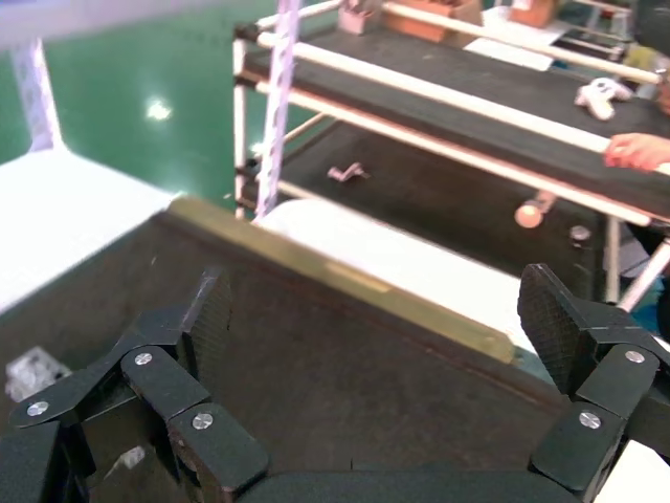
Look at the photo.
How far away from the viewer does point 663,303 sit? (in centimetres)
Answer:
104.1 centimetres.
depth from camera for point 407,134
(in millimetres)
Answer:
1000 millimetres.
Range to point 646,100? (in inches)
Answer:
48.5 inches.
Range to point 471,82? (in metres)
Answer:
1.207 metres.
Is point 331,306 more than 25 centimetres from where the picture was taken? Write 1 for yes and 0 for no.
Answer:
1
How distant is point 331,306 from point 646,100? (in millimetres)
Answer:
1231 millimetres.
